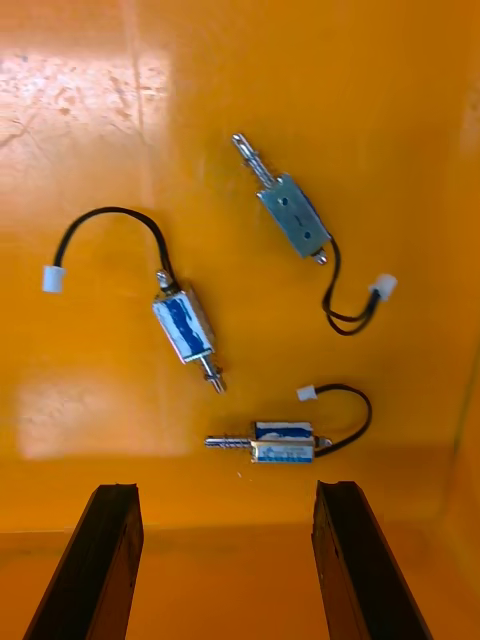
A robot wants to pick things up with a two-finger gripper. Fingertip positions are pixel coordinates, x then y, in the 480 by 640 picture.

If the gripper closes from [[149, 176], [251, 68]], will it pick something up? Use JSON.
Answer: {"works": false, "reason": "misses"}

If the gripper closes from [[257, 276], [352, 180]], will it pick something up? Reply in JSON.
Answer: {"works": true}

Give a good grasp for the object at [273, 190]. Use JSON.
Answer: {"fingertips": [[243, 228], [320, 170]]}

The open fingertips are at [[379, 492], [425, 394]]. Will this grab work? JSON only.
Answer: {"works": false, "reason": "misses"}

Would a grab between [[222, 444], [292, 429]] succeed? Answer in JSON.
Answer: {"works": false, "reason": "too_narrow"}

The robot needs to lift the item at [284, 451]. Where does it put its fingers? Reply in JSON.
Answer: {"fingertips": [[256, 465], [258, 406]]}

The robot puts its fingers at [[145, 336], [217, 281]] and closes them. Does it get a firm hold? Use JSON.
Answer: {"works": true}

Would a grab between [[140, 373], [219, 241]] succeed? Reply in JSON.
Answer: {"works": true}

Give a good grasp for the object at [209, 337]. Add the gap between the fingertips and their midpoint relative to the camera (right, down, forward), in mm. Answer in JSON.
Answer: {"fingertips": [[138, 320], [221, 287]], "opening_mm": 39, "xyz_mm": [-22, -3, 170]}

